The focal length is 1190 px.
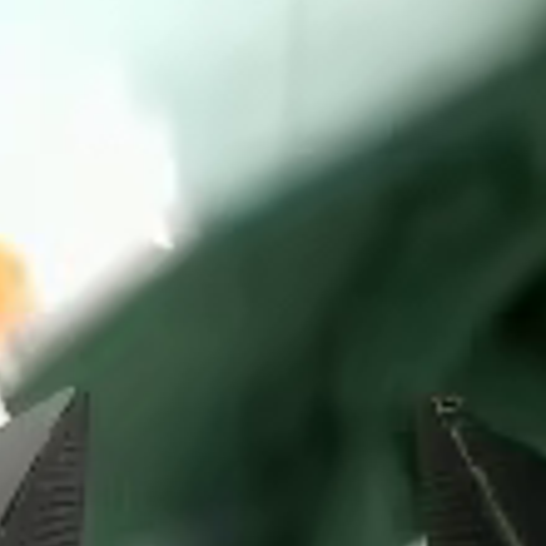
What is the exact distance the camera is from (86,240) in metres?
0.266

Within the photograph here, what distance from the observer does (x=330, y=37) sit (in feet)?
0.897

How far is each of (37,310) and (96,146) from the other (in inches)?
1.59

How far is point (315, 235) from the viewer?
293mm

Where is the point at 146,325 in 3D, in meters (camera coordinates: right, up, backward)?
(-0.030, -0.012, -0.282)

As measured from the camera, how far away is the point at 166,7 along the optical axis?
249mm

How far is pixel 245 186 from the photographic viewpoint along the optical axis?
0.924 feet

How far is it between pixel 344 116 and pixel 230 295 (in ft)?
0.168

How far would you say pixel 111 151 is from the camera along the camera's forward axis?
25.8 centimetres

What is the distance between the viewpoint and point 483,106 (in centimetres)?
29.7

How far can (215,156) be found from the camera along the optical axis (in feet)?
0.895

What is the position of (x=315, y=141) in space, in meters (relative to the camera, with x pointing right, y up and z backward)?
(0.010, 0.032, -0.286)

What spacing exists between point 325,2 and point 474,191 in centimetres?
6.7

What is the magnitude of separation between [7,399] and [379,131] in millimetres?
110

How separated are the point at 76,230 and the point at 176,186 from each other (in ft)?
0.082

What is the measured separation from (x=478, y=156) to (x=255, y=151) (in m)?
0.060

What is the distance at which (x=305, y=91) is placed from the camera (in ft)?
0.909

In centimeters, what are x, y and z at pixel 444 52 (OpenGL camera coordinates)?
(4.2, 5.5, -29.3)
